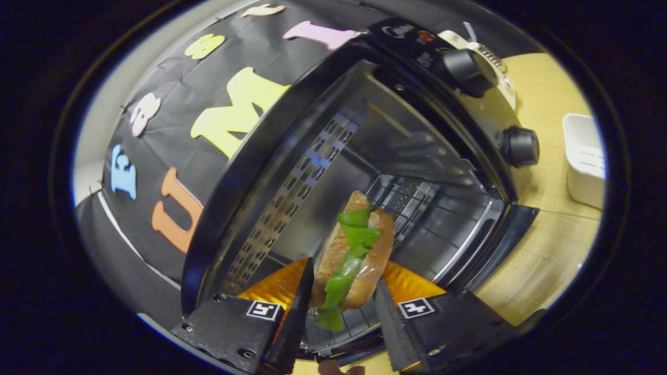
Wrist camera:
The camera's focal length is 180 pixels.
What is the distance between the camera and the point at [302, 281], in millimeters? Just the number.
94
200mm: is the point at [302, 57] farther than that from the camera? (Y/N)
Y
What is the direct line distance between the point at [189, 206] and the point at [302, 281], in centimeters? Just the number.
62.0
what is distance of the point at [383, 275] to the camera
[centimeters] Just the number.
9.8
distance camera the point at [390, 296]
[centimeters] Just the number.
7.3
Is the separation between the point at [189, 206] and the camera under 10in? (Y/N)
N
